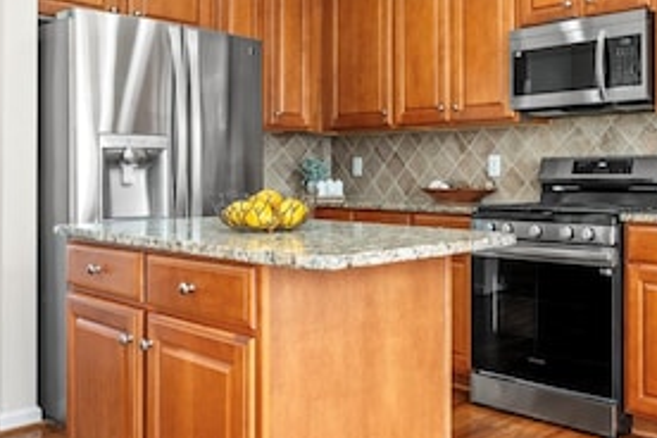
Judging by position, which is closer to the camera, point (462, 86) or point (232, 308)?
point (232, 308)

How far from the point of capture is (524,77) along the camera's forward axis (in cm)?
343

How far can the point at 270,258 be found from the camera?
1585mm

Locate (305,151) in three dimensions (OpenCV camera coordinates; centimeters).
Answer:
(-12, -45, 500)

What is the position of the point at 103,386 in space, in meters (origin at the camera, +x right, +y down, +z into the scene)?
(-0.60, 0.46, 2.30)

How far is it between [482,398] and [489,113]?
4.59ft

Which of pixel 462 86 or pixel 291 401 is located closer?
pixel 291 401

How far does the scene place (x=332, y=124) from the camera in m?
4.60

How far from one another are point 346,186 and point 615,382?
8.53 feet

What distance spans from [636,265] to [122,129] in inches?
87.3

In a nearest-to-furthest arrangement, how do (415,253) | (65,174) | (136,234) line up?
1. (415,253)
2. (136,234)
3. (65,174)

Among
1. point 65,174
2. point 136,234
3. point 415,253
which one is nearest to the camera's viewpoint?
point 415,253

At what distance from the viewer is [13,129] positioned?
3.34 meters

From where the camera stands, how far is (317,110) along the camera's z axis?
15.2 feet

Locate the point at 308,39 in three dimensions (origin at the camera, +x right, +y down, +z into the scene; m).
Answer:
(-0.10, -1.09, 4.59)

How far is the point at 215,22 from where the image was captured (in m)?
4.23

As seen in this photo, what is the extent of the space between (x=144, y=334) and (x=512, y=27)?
233 cm

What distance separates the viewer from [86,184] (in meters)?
3.34

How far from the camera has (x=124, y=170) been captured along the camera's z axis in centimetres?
345

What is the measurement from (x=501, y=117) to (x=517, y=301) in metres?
0.97

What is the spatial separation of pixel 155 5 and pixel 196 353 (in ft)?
8.56

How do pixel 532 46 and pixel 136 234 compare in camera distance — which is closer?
pixel 136 234

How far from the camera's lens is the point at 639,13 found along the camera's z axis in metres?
2.90
